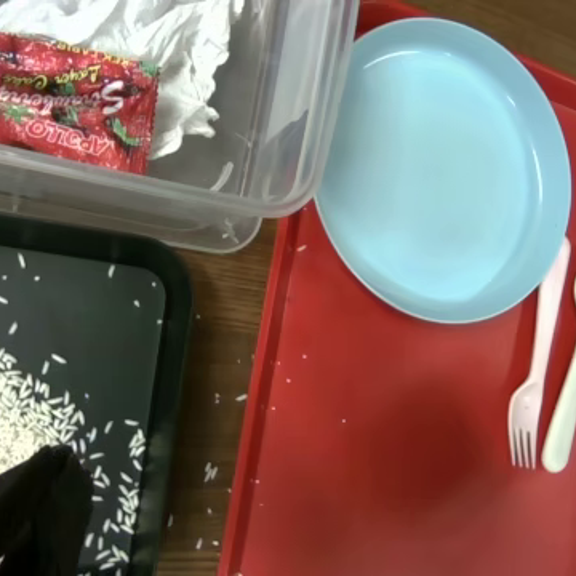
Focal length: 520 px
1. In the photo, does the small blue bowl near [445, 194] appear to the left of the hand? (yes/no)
no
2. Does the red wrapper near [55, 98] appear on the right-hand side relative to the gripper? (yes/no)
no
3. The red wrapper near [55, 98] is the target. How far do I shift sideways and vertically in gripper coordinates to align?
Left 4.8 inches, up 1.9 inches.
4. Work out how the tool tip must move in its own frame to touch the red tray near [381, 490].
Right 1.0 inches, down 6.6 inches, forward 6.0 inches.
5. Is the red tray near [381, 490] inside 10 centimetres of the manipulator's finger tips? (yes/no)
no
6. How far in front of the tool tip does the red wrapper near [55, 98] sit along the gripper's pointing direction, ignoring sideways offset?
Roughly 6.4 inches.
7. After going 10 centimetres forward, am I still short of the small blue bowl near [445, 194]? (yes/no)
yes
